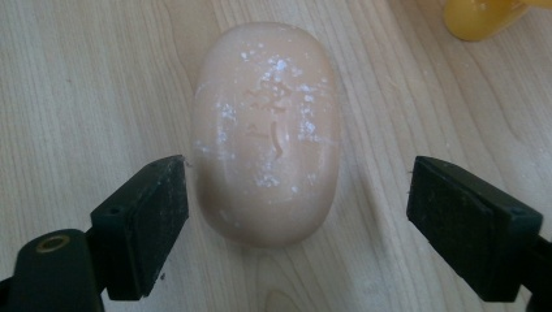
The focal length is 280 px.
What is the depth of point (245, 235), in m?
0.104
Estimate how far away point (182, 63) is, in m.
0.132
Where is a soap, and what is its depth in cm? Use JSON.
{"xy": [266, 130], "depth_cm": 10.0}
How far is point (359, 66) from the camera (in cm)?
13.4
